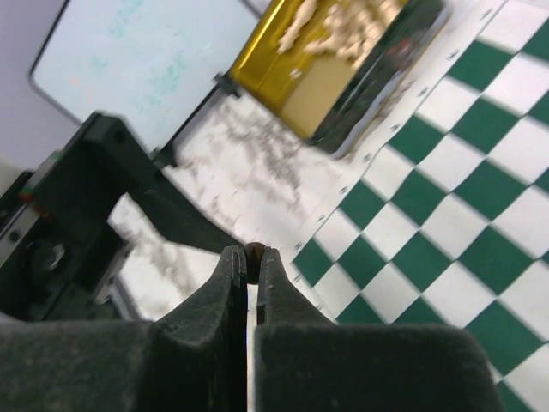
In camera coordinates, the spot at (447, 67) has a depth of 31.8 centimeters.
In camera coordinates, the spot at (232, 293) has a depth of 9.6 centimeters.
In camera coordinates, the spot at (77, 52) has a depth of 49.4 centimeters.
In camera coordinates, the spot at (271, 167) has a depth of 43.4 centimeters.
In camera coordinates, the spot at (7, 93) has a depth of 55.4 centimeters.
In camera coordinates, the spot at (248, 142) has a depth of 47.2 centimeters.
The distance between the lens and the spot at (104, 87) is 51.7 centimeters.
The vector from the spot at (447, 67) to the spot at (271, 167) has a length of 20.4 centimeters.
